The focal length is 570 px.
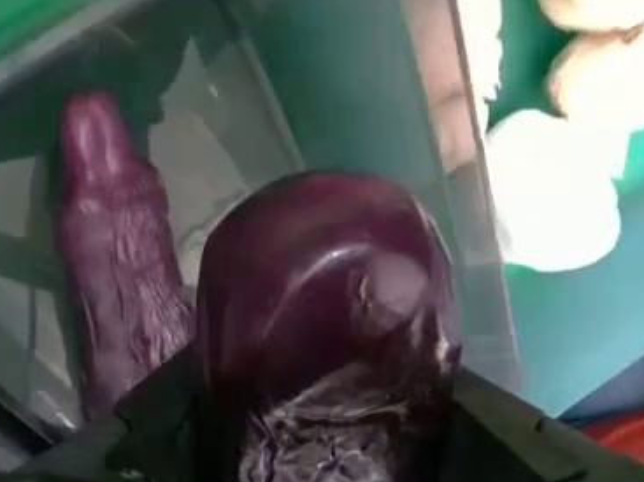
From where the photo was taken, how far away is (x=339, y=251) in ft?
0.233

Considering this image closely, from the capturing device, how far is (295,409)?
7.4 centimetres

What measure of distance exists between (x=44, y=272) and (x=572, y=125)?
17.7cm

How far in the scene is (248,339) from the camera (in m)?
0.072

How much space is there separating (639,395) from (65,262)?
643 mm

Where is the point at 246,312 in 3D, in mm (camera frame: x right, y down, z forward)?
(-10, 9, 72)

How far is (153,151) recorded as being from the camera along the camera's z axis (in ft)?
0.530

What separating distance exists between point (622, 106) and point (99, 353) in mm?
179

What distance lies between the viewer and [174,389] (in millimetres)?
78

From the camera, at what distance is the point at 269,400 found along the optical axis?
7.4cm

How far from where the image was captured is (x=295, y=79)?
6.57 inches

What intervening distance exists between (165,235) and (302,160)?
53 millimetres

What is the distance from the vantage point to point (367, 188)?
0.078 metres

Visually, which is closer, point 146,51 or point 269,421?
point 269,421

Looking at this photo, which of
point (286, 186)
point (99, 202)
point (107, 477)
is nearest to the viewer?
point (107, 477)

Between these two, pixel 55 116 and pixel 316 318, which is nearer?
pixel 316 318

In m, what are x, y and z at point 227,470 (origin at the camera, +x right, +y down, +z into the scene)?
(-0.014, 0.033, 0.078)

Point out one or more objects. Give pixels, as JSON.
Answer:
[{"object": "dark clear bin", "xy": [4, 276]}]
